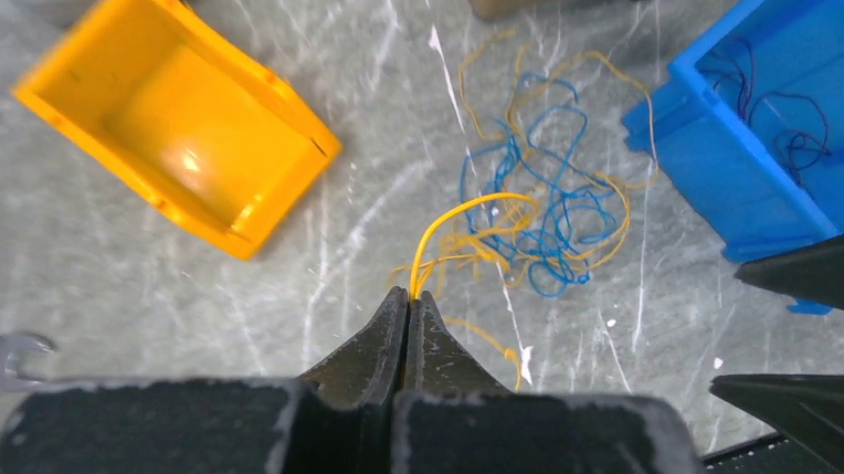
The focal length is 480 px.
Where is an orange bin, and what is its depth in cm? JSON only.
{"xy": [186, 117], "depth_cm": 39.6}
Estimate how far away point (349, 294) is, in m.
0.400
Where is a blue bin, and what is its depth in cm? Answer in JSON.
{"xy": [778, 104], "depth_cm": 44.1}
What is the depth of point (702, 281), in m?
0.432
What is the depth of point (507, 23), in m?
0.437
